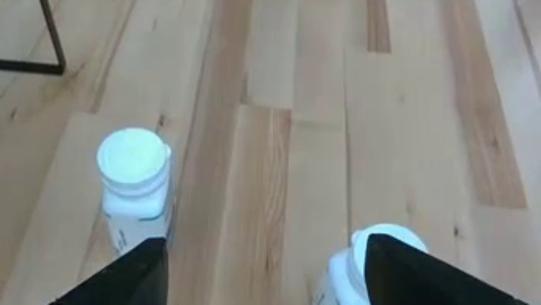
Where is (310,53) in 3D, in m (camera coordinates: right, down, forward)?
(0.034, -0.088, 0.469)

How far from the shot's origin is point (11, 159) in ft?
1.198

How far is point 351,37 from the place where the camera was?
489 mm

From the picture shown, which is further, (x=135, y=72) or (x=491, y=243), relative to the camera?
(x=135, y=72)

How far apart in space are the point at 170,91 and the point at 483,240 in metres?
0.262

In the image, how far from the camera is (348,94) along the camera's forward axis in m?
0.444

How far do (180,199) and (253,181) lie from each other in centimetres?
5.5

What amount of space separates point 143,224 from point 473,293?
24.1cm

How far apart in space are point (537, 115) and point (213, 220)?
0.290m

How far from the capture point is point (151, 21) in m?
0.474

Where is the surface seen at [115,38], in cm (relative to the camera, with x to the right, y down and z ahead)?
(-14.1, -10.2, 45.4)

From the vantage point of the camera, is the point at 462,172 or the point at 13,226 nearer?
the point at 13,226

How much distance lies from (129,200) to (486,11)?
1.371ft

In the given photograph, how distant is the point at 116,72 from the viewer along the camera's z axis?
0.430 m

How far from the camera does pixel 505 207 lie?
1.287 feet

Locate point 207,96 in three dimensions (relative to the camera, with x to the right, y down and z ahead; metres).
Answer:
(-0.054, -0.046, 0.425)

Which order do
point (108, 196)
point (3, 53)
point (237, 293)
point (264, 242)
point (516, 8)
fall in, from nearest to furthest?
point (108, 196) → point (237, 293) → point (264, 242) → point (3, 53) → point (516, 8)

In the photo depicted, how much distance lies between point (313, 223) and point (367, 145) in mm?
86

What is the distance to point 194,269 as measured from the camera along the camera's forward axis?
0.332 meters

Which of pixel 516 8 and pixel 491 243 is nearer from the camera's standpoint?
pixel 491 243

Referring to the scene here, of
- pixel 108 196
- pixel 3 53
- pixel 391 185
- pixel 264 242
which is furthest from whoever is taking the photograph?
pixel 3 53

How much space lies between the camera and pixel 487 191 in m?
0.399

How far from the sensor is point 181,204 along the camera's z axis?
361 millimetres
